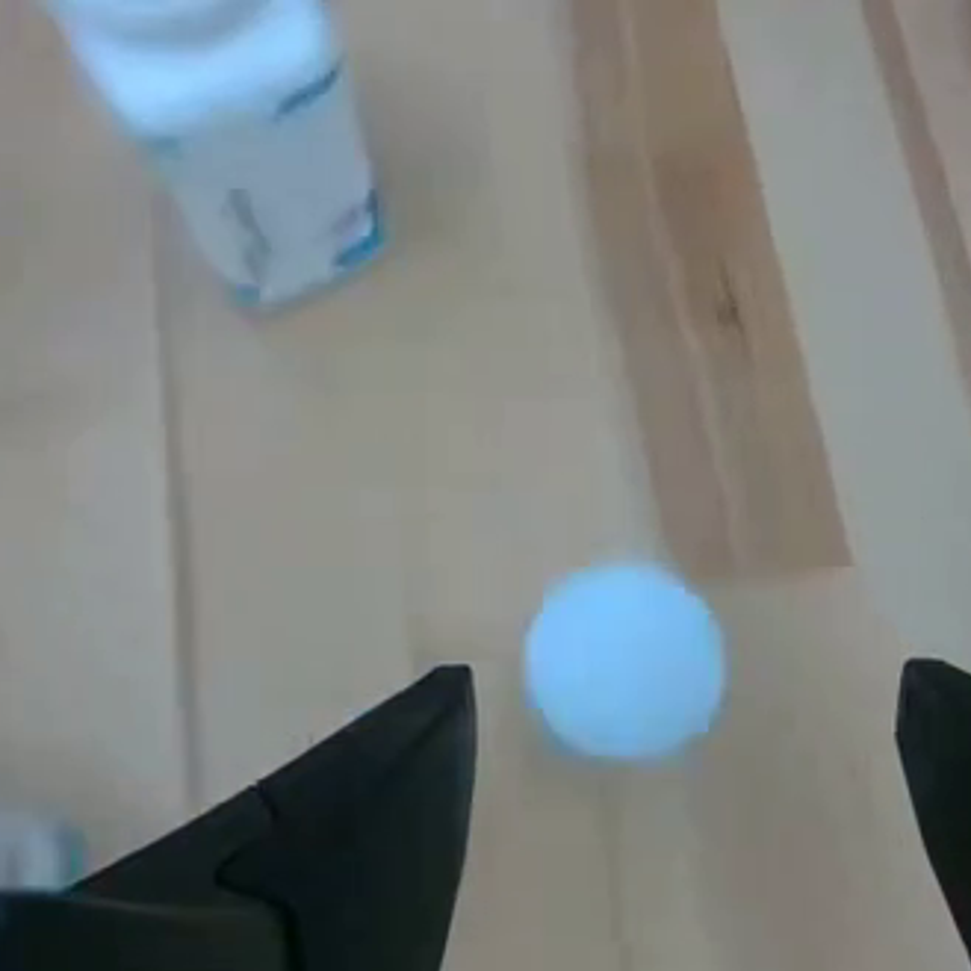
Would the pale blue white-capped bottle at [219, 78] remain out ahead of the end effector after it moves 15 centimetres forward? Return a boolean.

false

Sideways and up-down adjustment to point the claw at the pale blue white-capped bottle at [219, 78]? In cm, please.

left by 6.8 centimetres, then up by 7.2 centimetres

